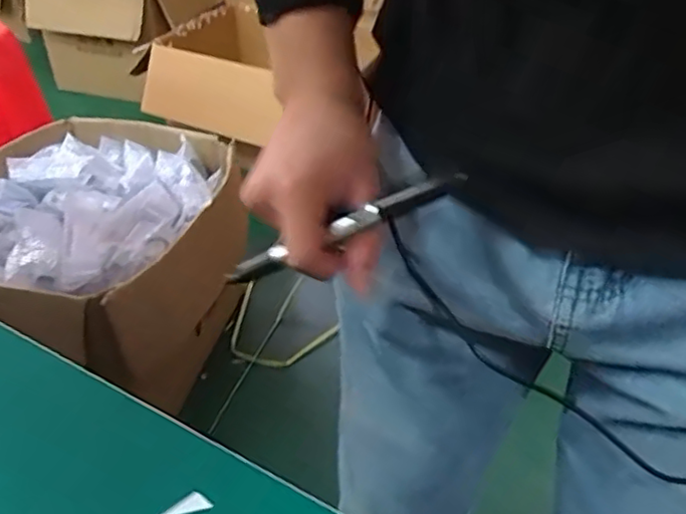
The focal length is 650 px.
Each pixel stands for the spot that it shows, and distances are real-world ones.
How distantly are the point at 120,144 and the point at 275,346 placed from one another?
1.705 feet

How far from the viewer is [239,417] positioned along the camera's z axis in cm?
124.9

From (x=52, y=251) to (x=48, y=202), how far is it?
16.4 centimetres

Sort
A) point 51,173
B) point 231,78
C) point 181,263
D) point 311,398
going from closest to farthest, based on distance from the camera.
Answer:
point 181,263, point 51,173, point 311,398, point 231,78

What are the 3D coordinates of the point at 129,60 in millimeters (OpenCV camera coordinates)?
(-691, -634, 2025)

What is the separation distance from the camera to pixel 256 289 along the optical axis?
1431mm

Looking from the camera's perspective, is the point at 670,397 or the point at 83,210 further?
the point at 83,210

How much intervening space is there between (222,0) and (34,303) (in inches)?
58.01

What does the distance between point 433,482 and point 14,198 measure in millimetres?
925

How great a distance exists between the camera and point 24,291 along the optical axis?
2.984ft

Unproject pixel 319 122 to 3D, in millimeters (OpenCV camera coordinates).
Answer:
(-15, -80, 388)

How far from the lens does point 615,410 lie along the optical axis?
17.69 inches

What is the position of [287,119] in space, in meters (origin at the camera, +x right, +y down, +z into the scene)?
(-0.035, -0.086, 0.404)

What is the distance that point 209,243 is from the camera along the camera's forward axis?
3.472 ft

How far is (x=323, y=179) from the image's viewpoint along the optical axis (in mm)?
384

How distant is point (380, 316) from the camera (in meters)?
0.481

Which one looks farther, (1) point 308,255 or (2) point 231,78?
(2) point 231,78

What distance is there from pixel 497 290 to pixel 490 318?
0.021m

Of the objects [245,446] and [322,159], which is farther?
[245,446]

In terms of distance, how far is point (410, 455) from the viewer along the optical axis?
53.2 cm

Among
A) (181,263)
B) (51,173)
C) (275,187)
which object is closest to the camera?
(275,187)

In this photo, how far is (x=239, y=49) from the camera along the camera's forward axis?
1.940 meters

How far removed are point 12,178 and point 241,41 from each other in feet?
3.336
